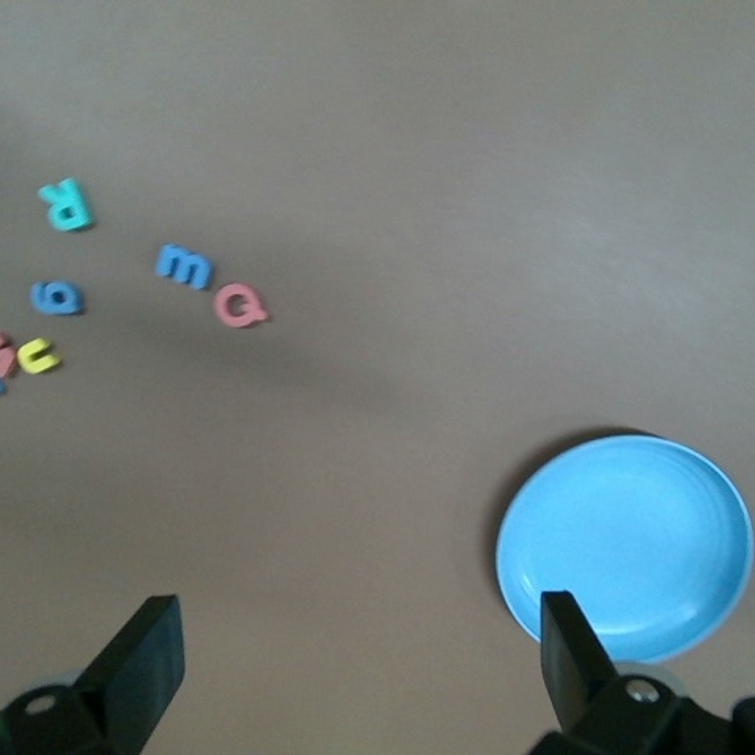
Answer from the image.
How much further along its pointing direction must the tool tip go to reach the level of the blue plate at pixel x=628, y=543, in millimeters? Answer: Roughly 312 millimetres ahead of the tips.
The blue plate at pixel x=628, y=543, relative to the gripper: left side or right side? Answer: Easy: right.
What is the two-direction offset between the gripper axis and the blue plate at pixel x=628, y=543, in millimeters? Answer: Move the gripper 195 millimetres to the right and 109 millimetres down.
